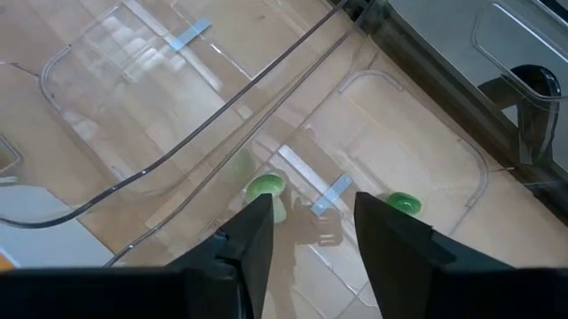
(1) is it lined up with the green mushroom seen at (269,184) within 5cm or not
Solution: Yep
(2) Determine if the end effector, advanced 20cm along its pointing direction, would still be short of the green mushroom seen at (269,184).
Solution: Nope
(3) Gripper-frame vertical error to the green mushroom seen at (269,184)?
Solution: Down by 3.1cm
